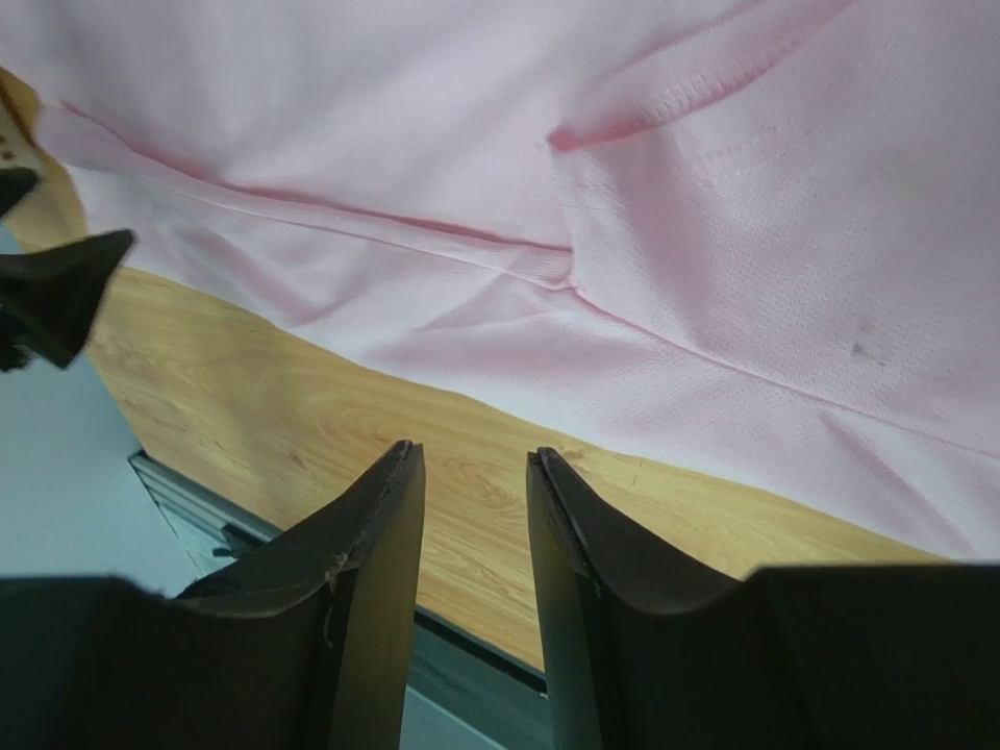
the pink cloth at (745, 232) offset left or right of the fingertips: Right 0.08 metres
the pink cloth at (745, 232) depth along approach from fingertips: 0.07 metres
